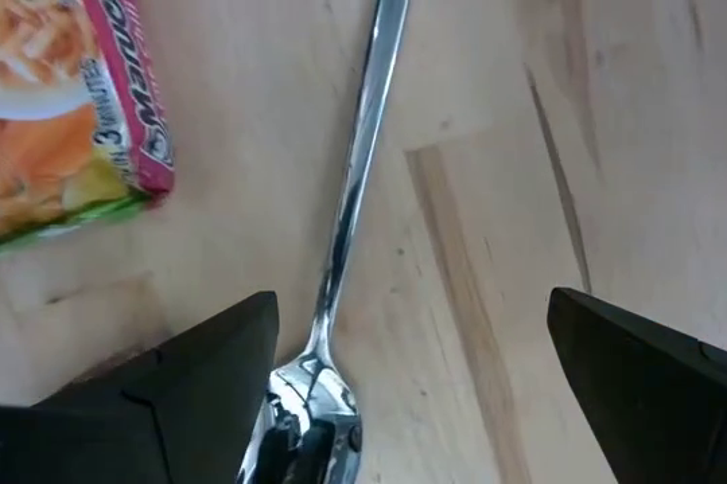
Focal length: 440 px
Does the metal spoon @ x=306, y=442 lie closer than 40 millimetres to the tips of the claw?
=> no
